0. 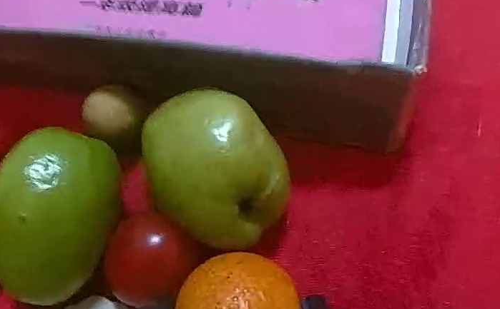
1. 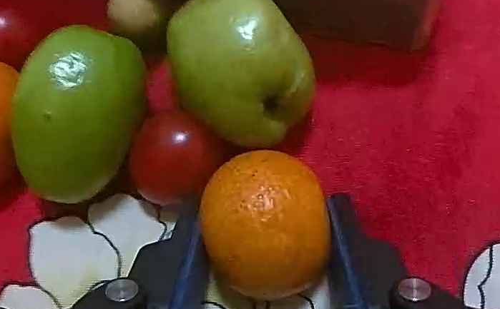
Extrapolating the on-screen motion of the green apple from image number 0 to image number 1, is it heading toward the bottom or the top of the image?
the top
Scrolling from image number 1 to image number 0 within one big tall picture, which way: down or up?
up
